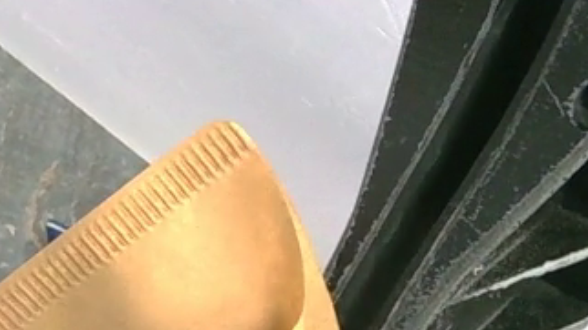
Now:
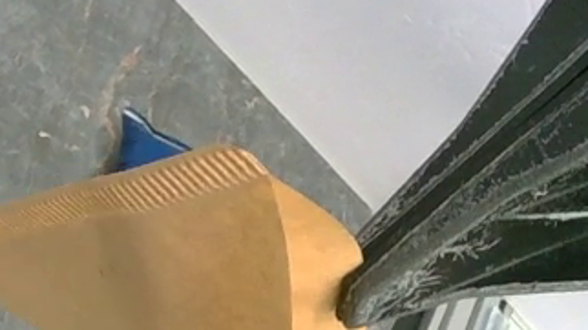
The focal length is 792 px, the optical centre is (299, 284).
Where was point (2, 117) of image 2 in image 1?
out of view
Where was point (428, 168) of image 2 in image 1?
moved
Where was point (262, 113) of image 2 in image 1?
hidden
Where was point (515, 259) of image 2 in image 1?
moved
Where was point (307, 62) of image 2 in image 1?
hidden
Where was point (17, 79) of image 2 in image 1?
out of view
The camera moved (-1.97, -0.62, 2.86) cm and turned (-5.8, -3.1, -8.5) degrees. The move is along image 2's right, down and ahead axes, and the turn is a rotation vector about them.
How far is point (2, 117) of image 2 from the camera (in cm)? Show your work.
Match in image 1: out of view, so can't triangulate
Depth by eye ≈ 55.8 cm
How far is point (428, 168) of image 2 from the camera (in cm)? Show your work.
Match in image 1: it moved, so can't triangulate
Depth by eye ≈ 15.5 cm
